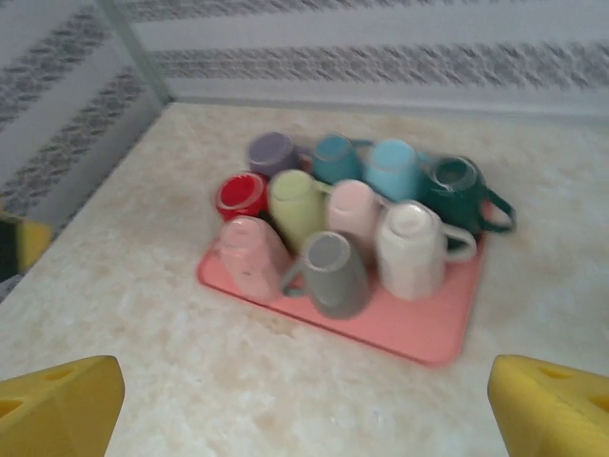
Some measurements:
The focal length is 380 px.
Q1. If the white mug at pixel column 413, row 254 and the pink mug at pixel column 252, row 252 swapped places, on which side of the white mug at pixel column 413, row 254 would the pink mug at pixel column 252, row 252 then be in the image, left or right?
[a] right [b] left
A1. [a]

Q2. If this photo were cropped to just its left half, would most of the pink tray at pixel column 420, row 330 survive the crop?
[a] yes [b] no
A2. [b]

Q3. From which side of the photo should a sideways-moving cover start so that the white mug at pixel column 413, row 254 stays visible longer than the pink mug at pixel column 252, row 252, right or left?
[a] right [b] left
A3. [b]

